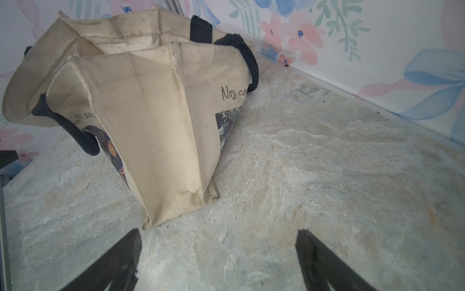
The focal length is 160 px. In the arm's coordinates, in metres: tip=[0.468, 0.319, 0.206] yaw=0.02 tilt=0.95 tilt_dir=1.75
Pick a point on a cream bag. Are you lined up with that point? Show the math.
Cream bag: pixel (144, 88)
Going straight down, the gripper lands at: (251, 235)
Gap right in the image ≈ -0.109 m
Gap up in the image ≈ 0.152 m
Image right, in the arm's axes = (cos(yaw), sin(yaw)) = (cos(0.02), sin(0.02)) = (1.000, 0.020)
Image up, in the arm's axes = (-sin(yaw), cos(yaw)) = (-0.020, 1.000)
Move = gap right · image right + gap up · image up = -0.109 · (1.000, 0.020) + 0.152 · (-0.020, 1.000) = (-0.112, 0.150) m
New position = tip + move = (0.468, 0.319) + (-0.112, 0.150) = (0.356, 0.469) m
Distance to move = √((-0.112)² + 0.150²) = 0.187 m
Lined up (within 0.02 m)? 0.187 ≥ 0.02, so no
